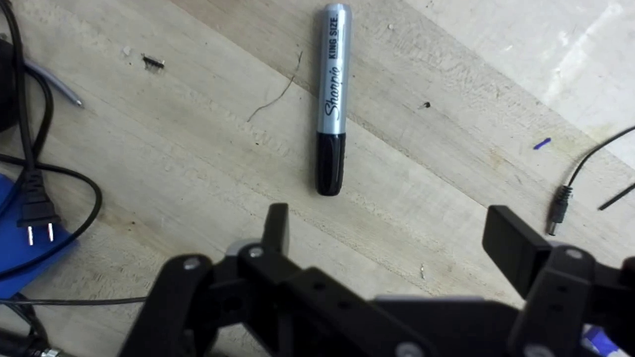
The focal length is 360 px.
From where the camera is, is the spot at (341, 302) the more distant one compared to the Sharpie King Size marker @ (334, 99)?
=> Nope
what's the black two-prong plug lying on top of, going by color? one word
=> blue
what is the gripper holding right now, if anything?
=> the gripper isn't holding anything, its fingers are open and empty.
At what distance from the camera does the spot at (412, 100) appear? Answer in inches. Number only.
=> 11.1
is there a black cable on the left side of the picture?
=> yes, there is
